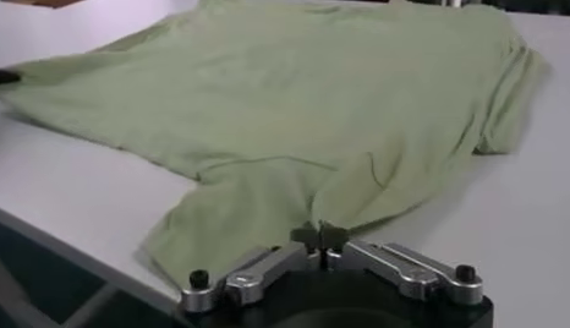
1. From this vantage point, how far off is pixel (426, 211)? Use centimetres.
28.3 centimetres
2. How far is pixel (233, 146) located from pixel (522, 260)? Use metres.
0.238 metres
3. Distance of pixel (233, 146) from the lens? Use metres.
0.362 metres
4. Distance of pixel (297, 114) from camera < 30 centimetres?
No
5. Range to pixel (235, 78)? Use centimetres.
47.5 centimetres
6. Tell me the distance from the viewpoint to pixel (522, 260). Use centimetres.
24.2 centimetres
